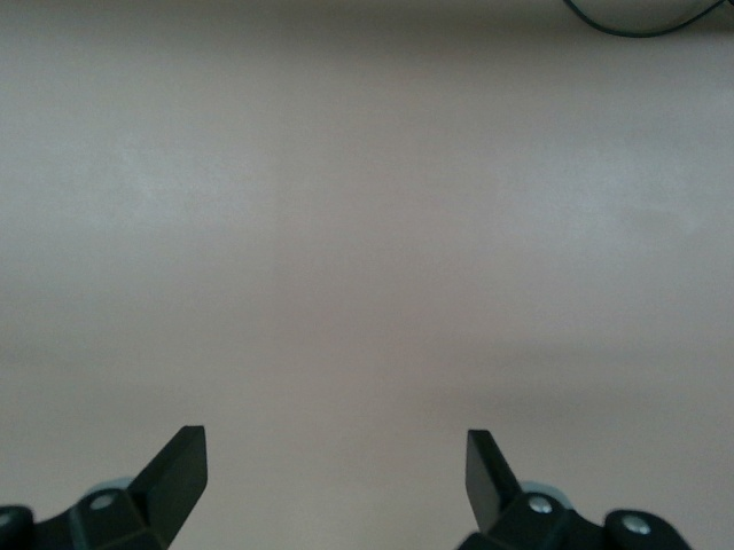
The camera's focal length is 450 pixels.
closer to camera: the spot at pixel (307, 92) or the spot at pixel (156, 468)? spot at pixel (156, 468)
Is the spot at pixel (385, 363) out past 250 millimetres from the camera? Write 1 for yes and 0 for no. 1
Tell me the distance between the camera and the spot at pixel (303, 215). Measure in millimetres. 586
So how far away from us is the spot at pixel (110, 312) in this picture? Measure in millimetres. 586
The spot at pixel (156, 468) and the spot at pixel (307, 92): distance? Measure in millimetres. 541
